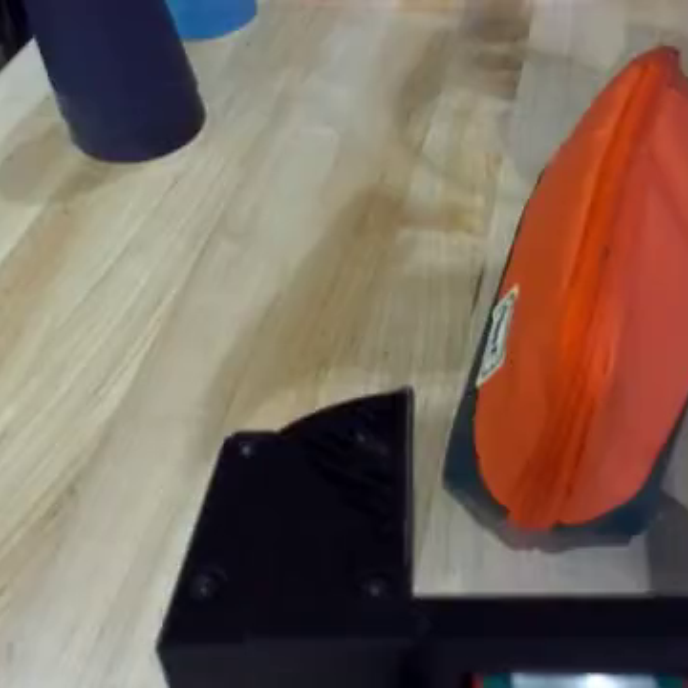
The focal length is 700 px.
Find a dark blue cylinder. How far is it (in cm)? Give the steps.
Location: (113, 56)
Edge pixels: (55, 91), (182, 46)
Size in pixels = √((182 - 55)² + (91 - 46)²) = 135 px
True size ≈ 6.8 cm
Depth = focal length × true size / size in pixels = 700 × 6.8 / 135 = 35.3 cm
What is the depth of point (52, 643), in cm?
23.7
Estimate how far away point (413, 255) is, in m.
0.344
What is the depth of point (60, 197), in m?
0.366
